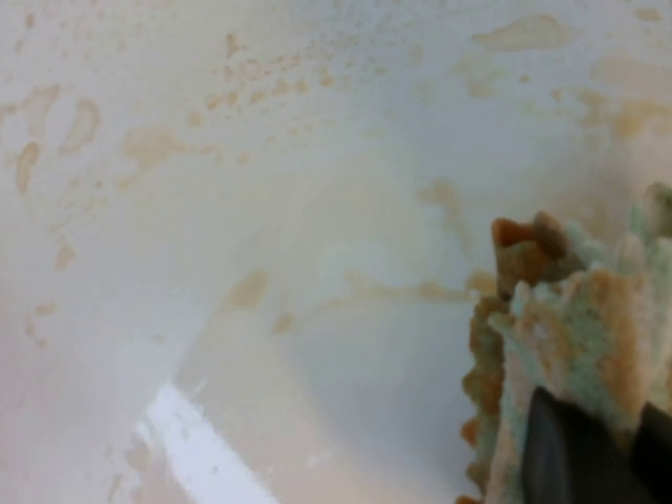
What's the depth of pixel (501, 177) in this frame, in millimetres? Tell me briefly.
Pixel (501, 177) appears at a camera distance of 174 mm.
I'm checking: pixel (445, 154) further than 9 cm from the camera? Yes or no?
Yes
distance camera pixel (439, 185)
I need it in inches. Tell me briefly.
Relative to the camera, pixel (439, 185) sits at a depth of 7.2 in.
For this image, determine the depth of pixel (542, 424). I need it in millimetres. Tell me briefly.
Pixel (542, 424) sits 105 mm from the camera.
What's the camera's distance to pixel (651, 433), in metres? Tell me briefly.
The distance between the lens and pixel (651, 433) is 0.096 m.
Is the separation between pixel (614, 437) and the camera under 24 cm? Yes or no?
Yes
